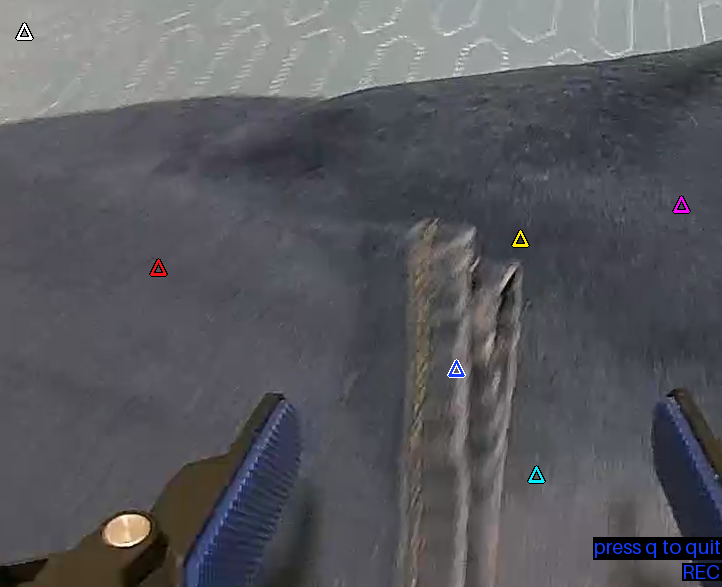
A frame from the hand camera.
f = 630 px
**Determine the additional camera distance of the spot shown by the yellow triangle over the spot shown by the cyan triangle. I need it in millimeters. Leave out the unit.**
35

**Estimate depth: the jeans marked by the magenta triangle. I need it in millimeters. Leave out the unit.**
183

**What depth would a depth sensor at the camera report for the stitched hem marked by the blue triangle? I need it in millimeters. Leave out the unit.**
167

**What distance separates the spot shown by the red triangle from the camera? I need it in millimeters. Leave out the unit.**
196

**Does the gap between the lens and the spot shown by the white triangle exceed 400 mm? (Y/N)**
N

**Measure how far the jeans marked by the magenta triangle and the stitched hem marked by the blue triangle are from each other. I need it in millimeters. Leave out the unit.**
93

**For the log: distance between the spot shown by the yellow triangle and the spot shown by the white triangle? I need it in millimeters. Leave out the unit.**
287

